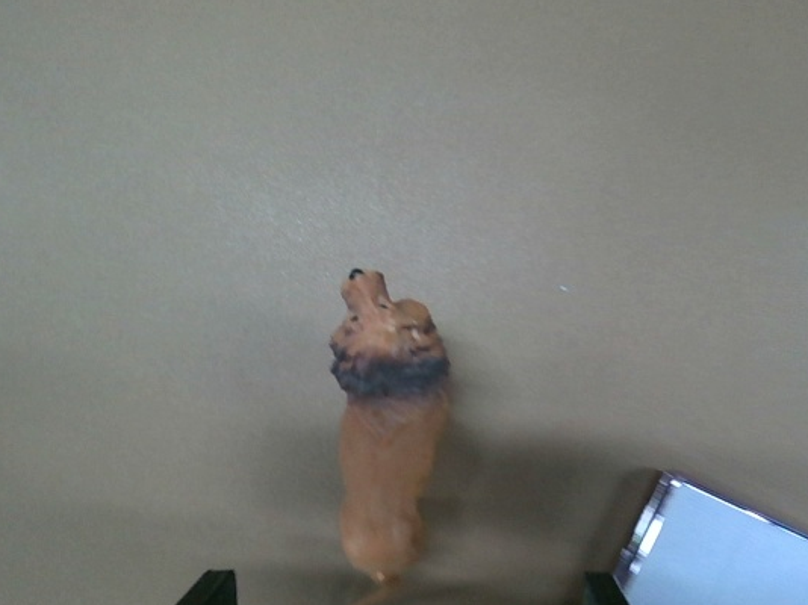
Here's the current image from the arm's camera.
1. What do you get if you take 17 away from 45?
Taking 17 away from 45 leaves 28.
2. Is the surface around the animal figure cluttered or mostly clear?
Mostly clear
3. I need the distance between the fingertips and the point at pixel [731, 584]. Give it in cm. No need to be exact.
12 cm
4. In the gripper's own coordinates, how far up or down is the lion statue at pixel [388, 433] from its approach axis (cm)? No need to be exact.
up by 4 cm
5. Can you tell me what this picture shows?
A toy lion with a dark-edged mane is on a plain greyish-tan surface, with a pale, shiny-edged flat object partly in view at the lower right.
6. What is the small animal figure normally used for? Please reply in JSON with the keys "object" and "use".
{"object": "toy animal figure", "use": "play or display"}
